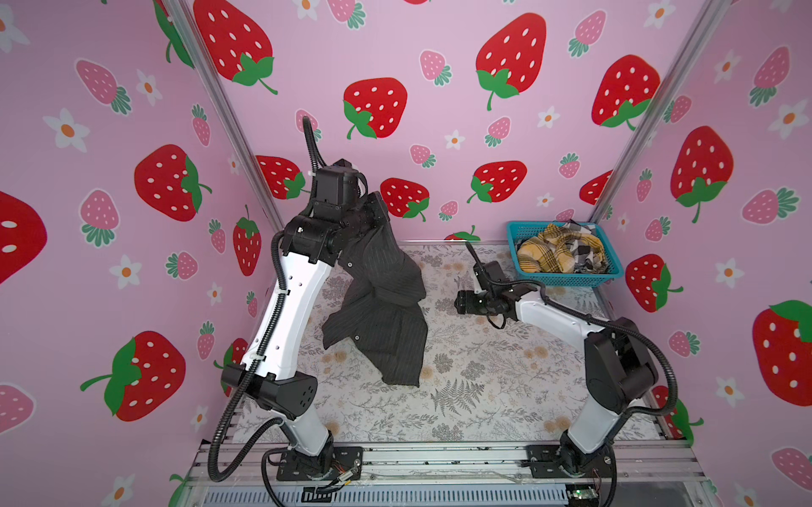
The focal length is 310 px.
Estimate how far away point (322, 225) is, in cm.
46.9
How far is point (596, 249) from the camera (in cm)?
109.6
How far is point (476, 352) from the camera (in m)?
0.943
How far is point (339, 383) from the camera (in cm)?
88.5
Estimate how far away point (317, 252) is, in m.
0.450
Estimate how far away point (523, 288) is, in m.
0.686
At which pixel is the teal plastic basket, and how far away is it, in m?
(517, 230), 1.173 m
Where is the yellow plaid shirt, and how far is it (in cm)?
(568, 247), 108.5 cm
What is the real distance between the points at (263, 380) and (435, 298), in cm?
70.7
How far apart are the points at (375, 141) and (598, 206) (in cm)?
82.0
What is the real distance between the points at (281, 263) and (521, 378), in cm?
73.4
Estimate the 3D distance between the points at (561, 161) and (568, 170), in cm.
4.9
